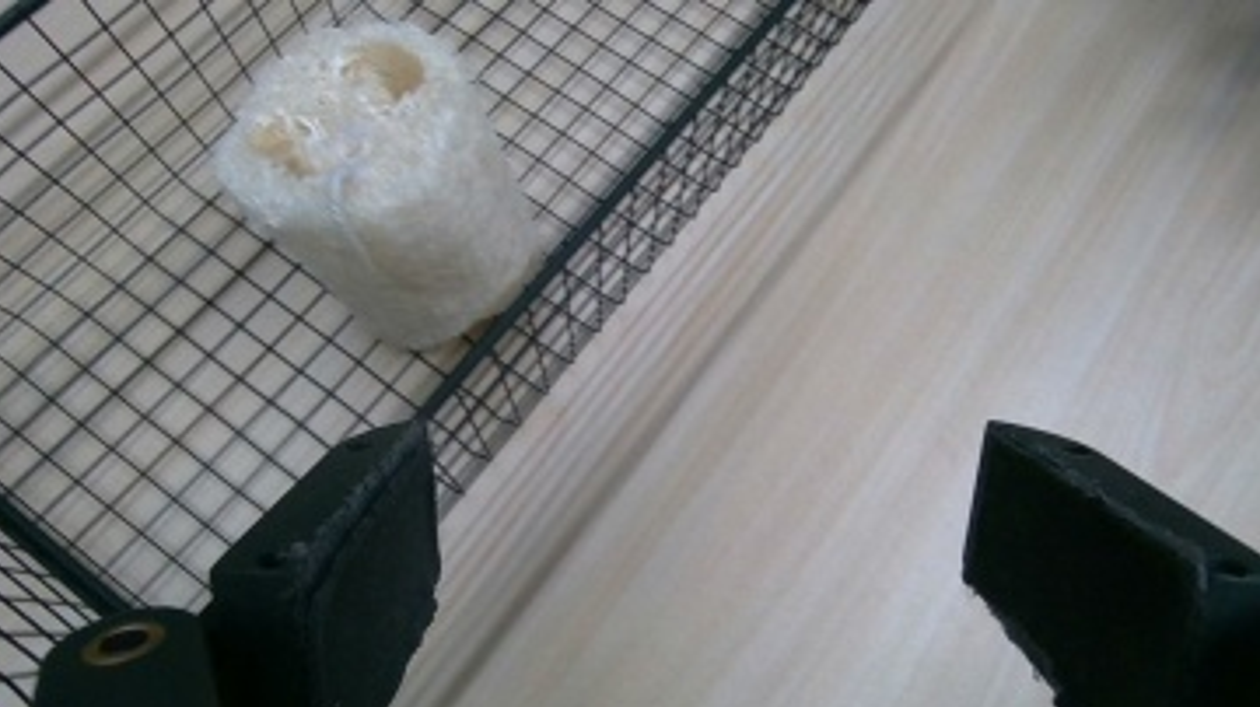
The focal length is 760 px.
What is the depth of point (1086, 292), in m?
0.260
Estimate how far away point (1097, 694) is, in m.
0.076
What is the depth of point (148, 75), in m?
0.252
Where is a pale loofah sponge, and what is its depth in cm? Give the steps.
Location: (362, 166)
Opposite edges: (305, 267), (478, 93)
Span in the image = √((478 - 305)² + (267 - 93)²) = 245 px
Actual span ≈ 5.7 cm
Depth = focal length · actual span / span in the image = 760 · 5.7 / 245 = 17.7 cm
